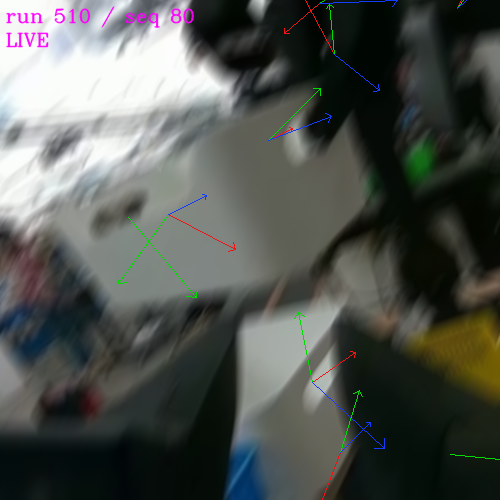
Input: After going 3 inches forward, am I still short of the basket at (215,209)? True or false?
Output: true
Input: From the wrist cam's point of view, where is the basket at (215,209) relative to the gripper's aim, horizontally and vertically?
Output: left: 1.0 inches; up: 0.1 inches
